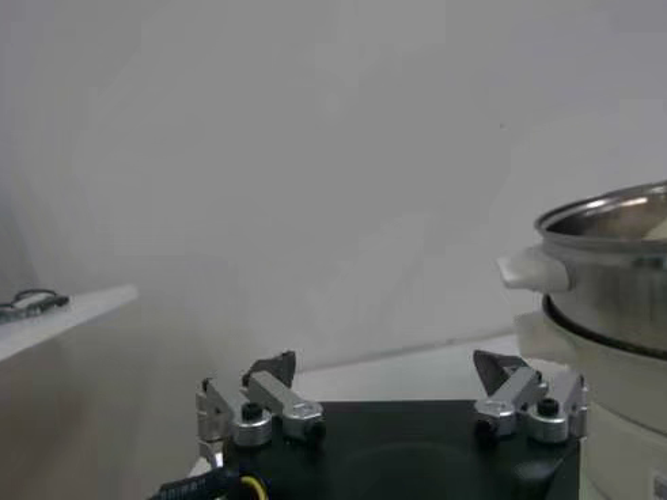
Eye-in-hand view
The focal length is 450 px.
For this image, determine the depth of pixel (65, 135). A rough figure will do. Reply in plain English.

Measured from the camera, pixel (65, 135) is 0.74 meters away.

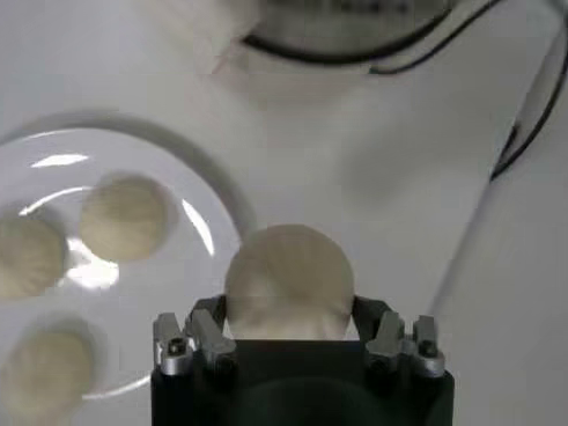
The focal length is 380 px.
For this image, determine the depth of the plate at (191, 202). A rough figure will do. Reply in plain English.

Measured from the camera, the plate at (191, 202) is 0.39 meters away.

